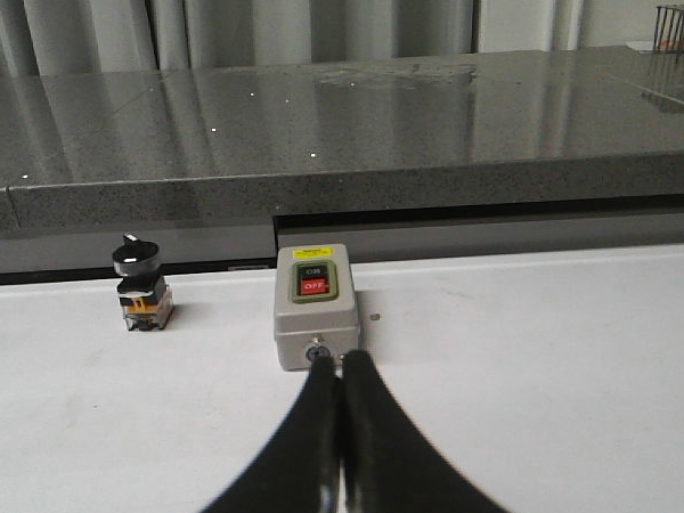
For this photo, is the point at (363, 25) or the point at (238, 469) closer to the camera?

point at (238, 469)

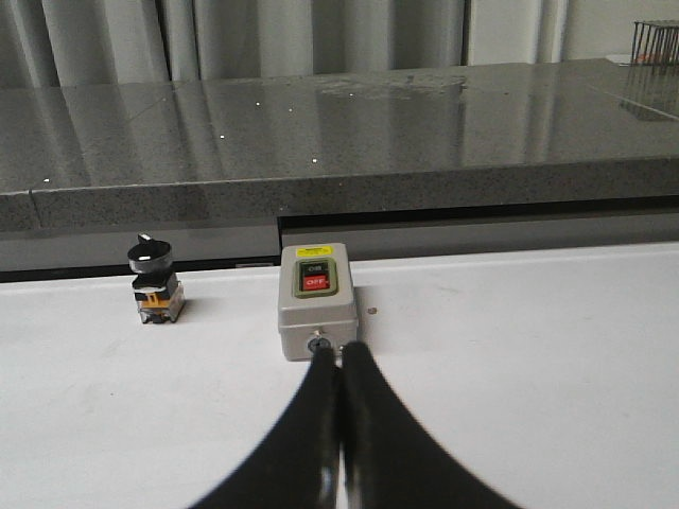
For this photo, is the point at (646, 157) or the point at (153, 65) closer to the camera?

point at (646, 157)

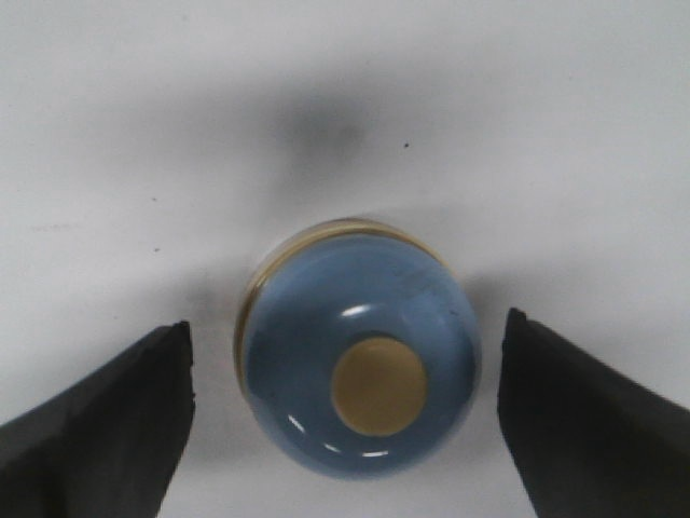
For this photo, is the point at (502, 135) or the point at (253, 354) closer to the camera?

point at (253, 354)

